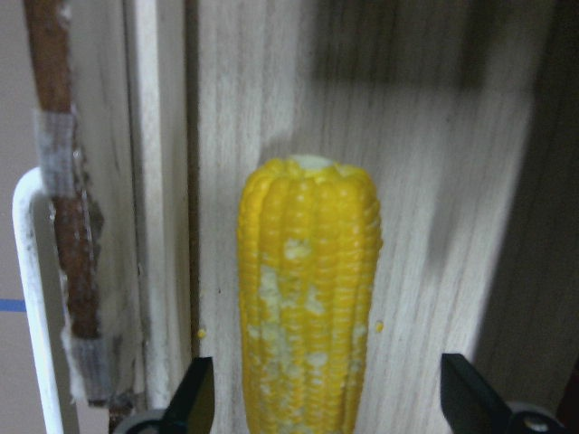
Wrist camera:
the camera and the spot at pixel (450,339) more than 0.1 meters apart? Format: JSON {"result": true}
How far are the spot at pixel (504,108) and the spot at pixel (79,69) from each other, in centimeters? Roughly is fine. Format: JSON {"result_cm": 15}
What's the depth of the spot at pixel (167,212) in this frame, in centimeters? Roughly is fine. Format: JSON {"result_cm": 14}
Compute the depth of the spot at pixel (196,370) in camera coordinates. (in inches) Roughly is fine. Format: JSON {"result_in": 5}
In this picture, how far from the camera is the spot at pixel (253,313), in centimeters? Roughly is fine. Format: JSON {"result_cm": 14}
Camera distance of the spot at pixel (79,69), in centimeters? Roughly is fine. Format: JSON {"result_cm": 10}
